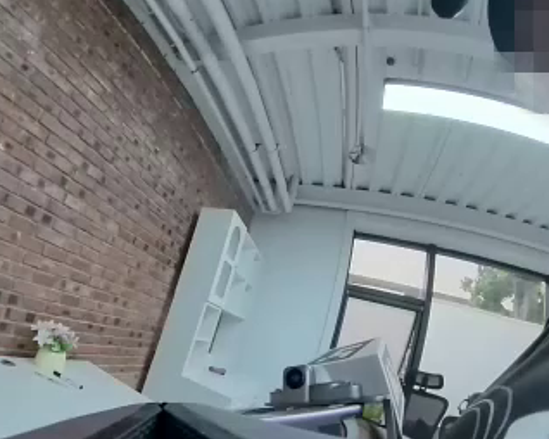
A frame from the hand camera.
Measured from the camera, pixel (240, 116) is 1.89m away.
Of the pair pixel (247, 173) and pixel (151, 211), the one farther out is pixel (247, 173).
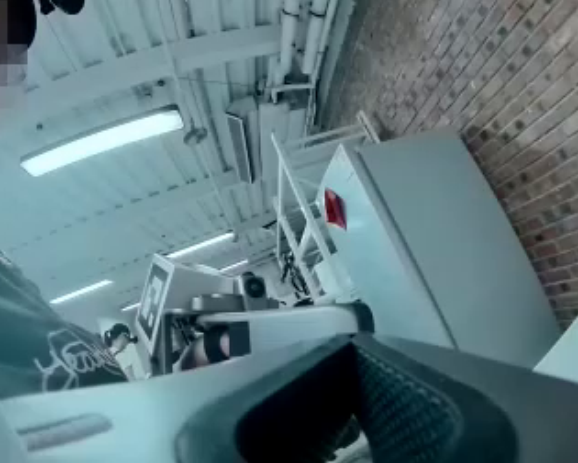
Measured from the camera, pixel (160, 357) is 0.18m away.
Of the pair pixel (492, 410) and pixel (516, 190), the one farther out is pixel (516, 190).
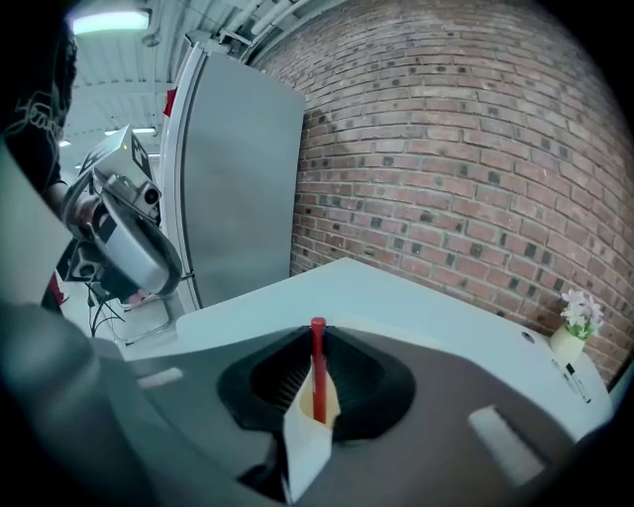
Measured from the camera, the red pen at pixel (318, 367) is 0.10m away.
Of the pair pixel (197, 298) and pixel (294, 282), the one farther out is pixel (197, 298).
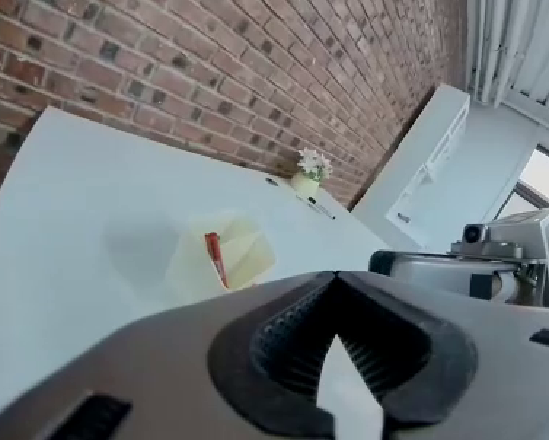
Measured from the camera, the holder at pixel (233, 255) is 0.35m away.
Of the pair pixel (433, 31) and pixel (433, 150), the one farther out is pixel (433, 150).
